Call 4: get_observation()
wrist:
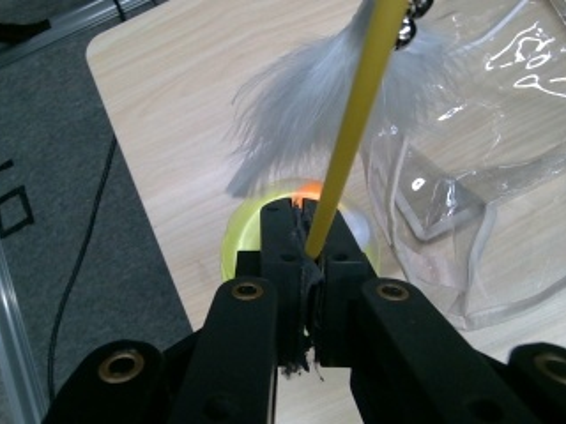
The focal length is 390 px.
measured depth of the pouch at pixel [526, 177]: 37.3cm
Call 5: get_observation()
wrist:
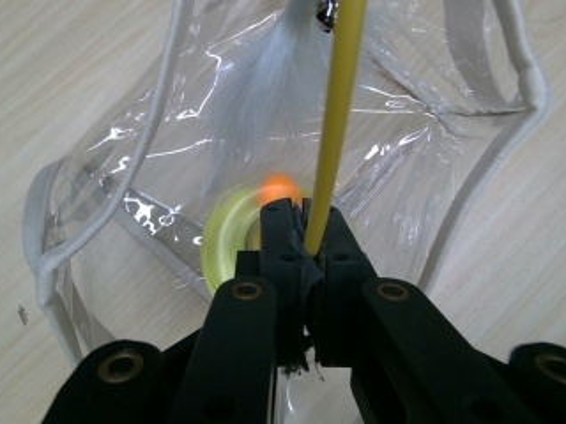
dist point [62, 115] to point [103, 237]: 10.8cm
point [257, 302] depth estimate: 7.1cm
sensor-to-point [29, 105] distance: 30.8cm
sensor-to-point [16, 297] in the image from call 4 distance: 101.3cm
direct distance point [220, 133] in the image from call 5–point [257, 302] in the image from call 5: 26.2cm
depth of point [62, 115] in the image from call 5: 30.9cm
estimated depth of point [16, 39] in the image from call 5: 31.1cm
